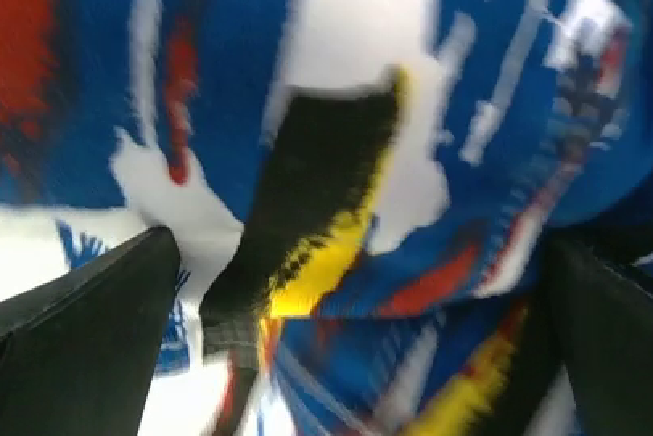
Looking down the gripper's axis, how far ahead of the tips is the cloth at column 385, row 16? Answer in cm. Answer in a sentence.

Moving straight along its axis, the tool tip reaches the level of the cloth at column 385, row 16 after 0.8 cm.

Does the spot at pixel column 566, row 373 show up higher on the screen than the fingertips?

No.

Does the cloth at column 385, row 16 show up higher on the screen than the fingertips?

Yes.

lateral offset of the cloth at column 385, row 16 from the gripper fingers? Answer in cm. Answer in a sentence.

The horizontal offset in the image from the tool tip to the cloth at column 385, row 16 is 0.4 cm to the right.

